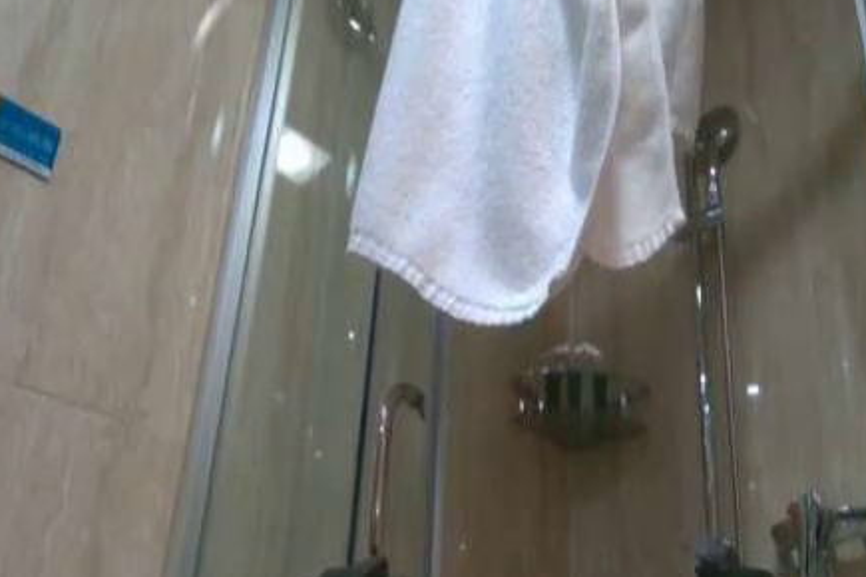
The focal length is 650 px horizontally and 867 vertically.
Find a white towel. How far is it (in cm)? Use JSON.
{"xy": [540, 86], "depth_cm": 58.5}
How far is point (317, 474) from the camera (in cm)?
100.8
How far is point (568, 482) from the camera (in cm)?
153.4
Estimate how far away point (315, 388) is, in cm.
103.2
